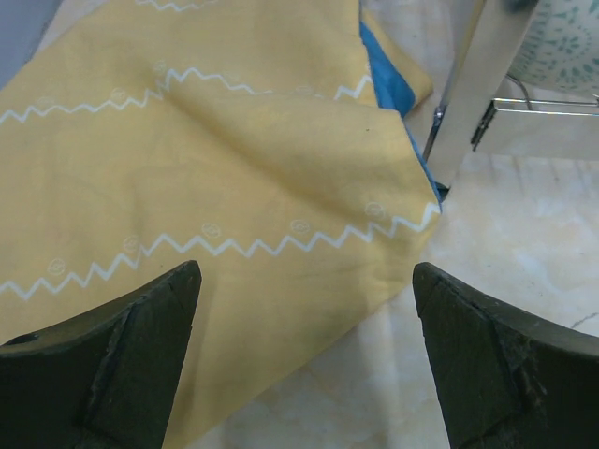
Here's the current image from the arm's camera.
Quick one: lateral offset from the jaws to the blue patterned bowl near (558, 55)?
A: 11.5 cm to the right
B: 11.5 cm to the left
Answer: A
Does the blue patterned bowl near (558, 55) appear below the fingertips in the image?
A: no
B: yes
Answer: A
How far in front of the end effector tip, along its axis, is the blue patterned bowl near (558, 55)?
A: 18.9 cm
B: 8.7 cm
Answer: B
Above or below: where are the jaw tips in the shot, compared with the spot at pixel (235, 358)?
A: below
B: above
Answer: B
